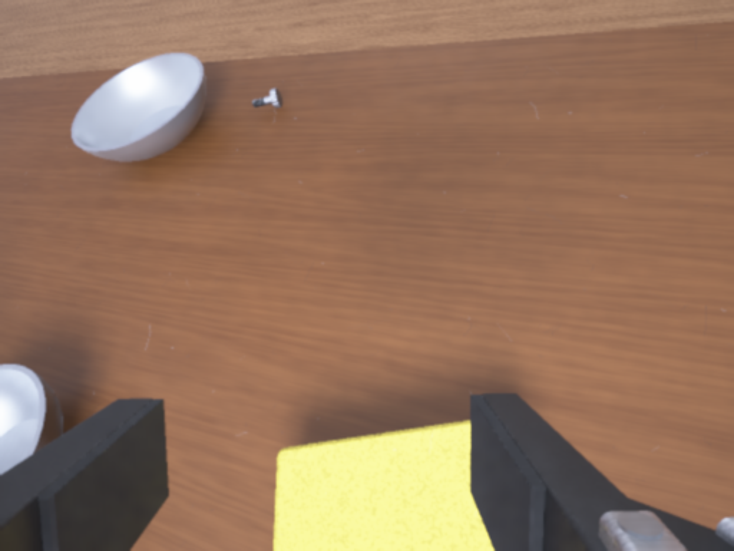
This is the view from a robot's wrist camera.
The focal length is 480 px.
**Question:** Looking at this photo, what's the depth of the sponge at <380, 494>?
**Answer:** 17.8 centimeters

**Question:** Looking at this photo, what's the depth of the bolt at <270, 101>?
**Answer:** 37.5 centimeters

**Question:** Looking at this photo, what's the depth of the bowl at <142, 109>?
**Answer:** 42.2 centimeters

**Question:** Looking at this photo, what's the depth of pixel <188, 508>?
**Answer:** 22.2 centimeters

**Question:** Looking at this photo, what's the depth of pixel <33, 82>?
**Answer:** 54.5 centimeters

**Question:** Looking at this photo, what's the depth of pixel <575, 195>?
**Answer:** 25.7 centimeters

